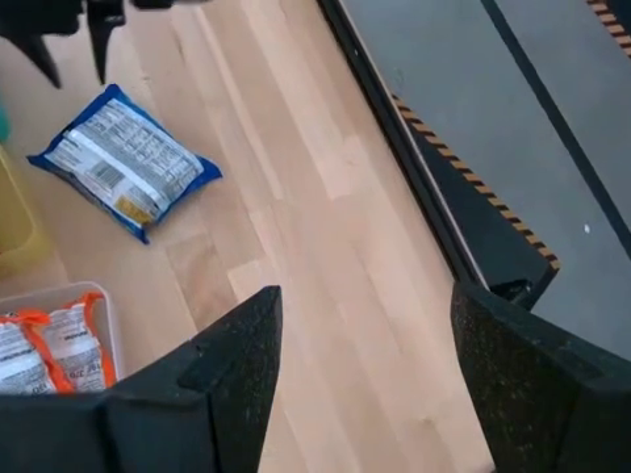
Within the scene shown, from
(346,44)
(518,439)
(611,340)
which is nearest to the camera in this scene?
(518,439)

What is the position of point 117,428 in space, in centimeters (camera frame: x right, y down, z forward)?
(-1.7, 1.7, 3.8)

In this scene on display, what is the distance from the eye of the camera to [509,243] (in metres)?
1.51

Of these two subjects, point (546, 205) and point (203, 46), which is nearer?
point (203, 46)

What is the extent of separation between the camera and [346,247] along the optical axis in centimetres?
48.9

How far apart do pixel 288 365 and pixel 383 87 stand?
0.36 metres

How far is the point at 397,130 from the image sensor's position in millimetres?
526

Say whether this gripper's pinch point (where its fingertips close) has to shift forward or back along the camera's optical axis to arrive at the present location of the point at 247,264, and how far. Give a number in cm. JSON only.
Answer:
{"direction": "forward", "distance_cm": 35.1}

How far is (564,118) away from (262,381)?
2057 mm

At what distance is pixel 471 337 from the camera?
93 mm

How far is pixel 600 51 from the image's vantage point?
191.3cm

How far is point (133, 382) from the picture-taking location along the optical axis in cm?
6.1

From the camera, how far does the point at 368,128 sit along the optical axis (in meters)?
0.53

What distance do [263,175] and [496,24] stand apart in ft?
5.84

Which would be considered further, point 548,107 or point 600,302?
point 548,107

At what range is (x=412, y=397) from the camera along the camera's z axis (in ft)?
1.52

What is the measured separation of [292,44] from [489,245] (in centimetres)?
117.8

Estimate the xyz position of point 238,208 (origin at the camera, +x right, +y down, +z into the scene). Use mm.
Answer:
(-85, -31, 473)

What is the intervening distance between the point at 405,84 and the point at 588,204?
0.88m

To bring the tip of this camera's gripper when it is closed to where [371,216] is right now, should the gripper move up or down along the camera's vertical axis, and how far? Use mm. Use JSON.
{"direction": "up", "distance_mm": 42}

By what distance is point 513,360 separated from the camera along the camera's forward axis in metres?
0.08

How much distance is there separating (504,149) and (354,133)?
4.358 ft

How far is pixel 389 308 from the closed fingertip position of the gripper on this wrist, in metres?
0.39

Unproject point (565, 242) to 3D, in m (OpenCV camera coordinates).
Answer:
(0.962, 0.022, 1.603)

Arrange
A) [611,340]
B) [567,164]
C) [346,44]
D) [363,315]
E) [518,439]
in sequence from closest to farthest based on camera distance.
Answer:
1. [518,439]
2. [363,315]
3. [346,44]
4. [611,340]
5. [567,164]

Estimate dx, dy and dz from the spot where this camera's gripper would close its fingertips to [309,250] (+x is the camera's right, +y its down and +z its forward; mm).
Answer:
(-19, -3, 369)
